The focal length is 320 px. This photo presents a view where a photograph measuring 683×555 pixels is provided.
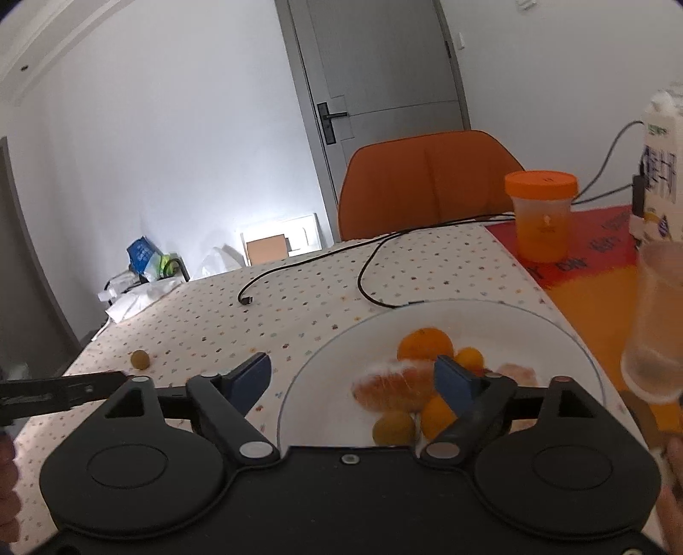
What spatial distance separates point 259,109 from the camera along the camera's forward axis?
4.970 ft

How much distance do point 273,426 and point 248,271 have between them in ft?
1.275

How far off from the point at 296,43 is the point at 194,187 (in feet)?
3.349

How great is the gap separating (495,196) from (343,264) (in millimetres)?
444

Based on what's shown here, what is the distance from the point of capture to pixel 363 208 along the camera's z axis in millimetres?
714

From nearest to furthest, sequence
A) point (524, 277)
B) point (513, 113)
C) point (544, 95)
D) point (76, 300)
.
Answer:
point (524, 277) < point (544, 95) < point (513, 113) < point (76, 300)

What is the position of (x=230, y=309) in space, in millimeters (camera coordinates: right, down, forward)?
(-177, 39, 447)

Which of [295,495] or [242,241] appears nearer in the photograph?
[295,495]

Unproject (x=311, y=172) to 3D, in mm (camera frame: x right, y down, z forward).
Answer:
(-220, -610, 1682)

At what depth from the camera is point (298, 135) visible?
1.591m

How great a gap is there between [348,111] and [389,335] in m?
1.584

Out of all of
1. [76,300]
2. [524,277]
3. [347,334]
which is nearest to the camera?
[347,334]

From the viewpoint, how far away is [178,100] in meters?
1.443

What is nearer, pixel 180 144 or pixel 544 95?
pixel 544 95

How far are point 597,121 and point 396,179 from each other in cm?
62.2

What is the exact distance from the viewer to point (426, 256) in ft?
1.489

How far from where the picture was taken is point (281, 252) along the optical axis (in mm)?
1819

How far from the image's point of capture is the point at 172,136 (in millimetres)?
1541

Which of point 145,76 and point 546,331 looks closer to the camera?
point 546,331

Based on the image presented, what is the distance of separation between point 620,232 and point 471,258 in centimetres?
28.9

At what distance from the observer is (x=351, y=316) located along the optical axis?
14.11 inches

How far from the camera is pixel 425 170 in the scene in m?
0.742

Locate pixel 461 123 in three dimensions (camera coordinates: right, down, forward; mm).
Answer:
(615, -887, 1546)
